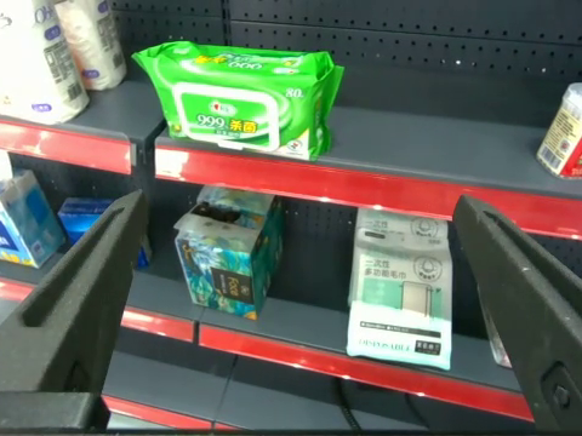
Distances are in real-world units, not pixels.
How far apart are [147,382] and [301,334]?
50.4 cm

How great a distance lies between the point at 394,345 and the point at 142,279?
19.71 inches

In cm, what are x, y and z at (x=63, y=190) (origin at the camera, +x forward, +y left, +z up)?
(89.9, 52.1, 6.3)

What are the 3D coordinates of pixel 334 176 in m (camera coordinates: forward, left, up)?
(0.444, -0.047, 0.046)

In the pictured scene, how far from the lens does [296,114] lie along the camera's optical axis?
40.0 cm

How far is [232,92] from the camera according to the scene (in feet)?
1.293

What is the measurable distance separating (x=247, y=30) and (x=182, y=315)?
0.509 meters

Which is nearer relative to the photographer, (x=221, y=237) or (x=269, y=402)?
(x=221, y=237)

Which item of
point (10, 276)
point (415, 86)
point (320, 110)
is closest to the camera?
point (320, 110)

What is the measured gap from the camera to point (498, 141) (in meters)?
0.491

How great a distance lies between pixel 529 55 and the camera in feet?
1.977

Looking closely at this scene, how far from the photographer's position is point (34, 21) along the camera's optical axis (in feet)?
1.376

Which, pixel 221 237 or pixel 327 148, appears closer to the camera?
pixel 327 148

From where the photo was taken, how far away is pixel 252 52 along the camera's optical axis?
0.427m

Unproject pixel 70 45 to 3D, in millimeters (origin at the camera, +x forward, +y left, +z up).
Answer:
(515, 288, 226)

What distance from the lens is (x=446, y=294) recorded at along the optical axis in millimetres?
703

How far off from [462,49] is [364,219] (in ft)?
1.091

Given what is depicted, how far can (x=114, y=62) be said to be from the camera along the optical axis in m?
0.555

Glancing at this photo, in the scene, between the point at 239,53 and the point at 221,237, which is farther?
the point at 221,237

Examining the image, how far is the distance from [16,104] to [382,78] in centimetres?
50.2

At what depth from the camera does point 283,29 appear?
0.640 m

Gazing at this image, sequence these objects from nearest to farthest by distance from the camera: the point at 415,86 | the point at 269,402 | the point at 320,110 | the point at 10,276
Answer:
the point at 320,110, the point at 415,86, the point at 10,276, the point at 269,402

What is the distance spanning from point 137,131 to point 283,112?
0.190 metres
